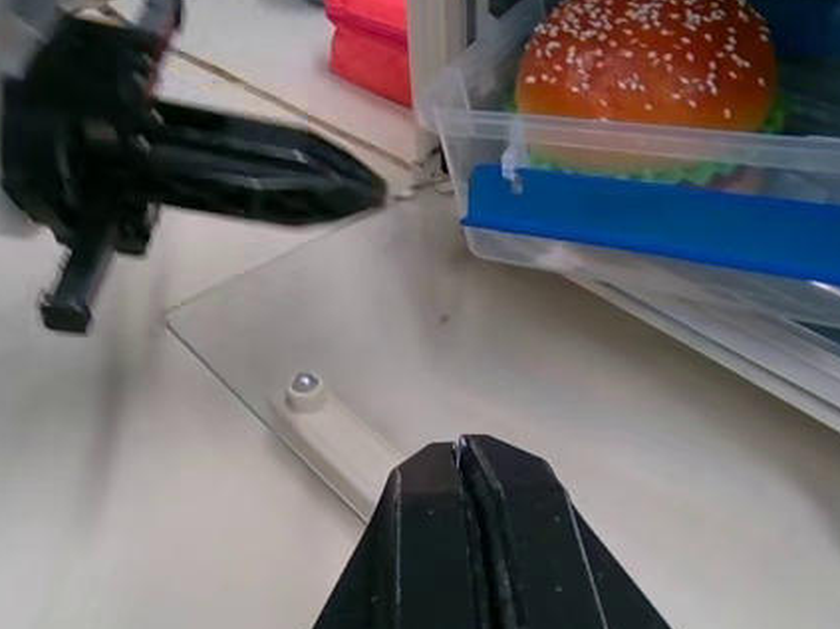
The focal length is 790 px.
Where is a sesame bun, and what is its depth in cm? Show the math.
Pixel: (652, 46)
Edge pixels: (530, 36), (774, 54)
Apparent size = sqrt((774 - 530)^2 + (54 - 36)^2) = 245 px
Physical size: about 8.3 cm
Depth = focal length * physical size / apparent size = 790 * 8.3 / 245 = 26.8 cm
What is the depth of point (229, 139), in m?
0.235
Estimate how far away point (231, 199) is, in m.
0.236
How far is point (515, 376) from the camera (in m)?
0.298
